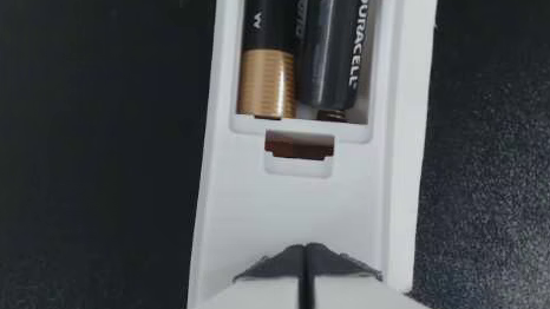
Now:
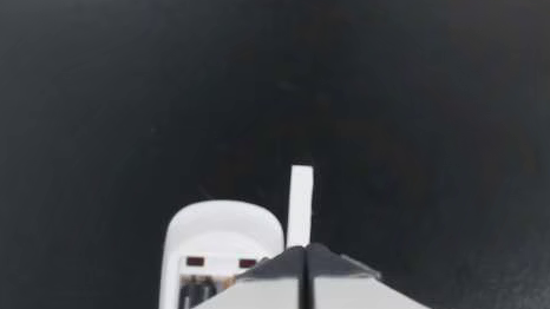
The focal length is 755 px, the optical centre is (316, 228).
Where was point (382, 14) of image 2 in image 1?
out of view
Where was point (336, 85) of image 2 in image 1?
out of view
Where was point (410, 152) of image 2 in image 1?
out of view
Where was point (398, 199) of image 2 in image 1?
out of view
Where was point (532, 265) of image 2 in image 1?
out of view
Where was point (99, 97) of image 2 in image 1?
out of view
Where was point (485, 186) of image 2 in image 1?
out of view
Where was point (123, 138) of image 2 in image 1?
out of view
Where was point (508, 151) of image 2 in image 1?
out of view
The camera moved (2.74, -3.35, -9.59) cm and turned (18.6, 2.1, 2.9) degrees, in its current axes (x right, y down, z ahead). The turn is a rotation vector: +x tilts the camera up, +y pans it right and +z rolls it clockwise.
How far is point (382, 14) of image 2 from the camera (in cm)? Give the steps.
Same point in image 1: out of view, so can't triangulate
Estimated depth: about 35.3 cm
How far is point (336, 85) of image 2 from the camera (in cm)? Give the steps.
Same point in image 1: out of view, so can't triangulate
Estimated depth: about 33.9 cm
